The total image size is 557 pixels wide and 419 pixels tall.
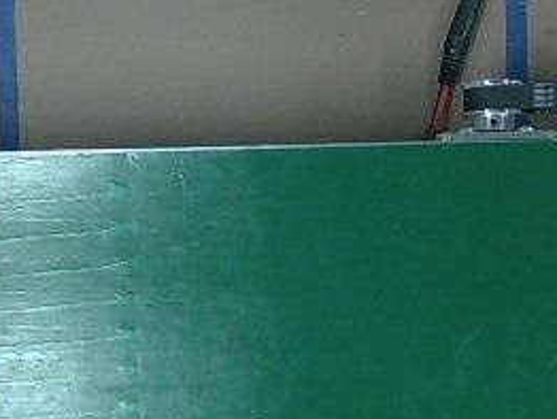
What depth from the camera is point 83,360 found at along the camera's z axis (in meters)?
0.415

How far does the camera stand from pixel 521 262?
38.8 cm

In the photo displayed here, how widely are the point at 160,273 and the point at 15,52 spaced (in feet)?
0.475

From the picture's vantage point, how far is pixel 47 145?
483 mm

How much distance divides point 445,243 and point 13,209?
0.177 m

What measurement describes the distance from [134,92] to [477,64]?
16.1 cm

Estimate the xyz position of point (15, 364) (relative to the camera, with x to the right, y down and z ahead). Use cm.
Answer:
(-10.8, 6.5, 41.8)

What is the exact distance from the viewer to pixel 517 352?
389mm

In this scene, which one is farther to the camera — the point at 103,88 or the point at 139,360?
the point at 103,88

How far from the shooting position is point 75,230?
415 millimetres

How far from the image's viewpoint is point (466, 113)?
414mm

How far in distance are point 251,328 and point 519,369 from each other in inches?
4.36

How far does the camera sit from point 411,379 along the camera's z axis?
1.297 feet

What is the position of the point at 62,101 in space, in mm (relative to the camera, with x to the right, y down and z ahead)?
(-100, -50, 481)

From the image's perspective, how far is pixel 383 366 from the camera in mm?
397

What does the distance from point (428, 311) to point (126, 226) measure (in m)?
0.128

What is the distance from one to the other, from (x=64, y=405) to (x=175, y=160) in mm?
111

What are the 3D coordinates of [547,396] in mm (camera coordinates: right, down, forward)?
(109, 76, 387)

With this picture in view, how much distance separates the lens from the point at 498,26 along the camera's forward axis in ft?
1.486

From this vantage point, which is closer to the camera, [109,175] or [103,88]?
[109,175]
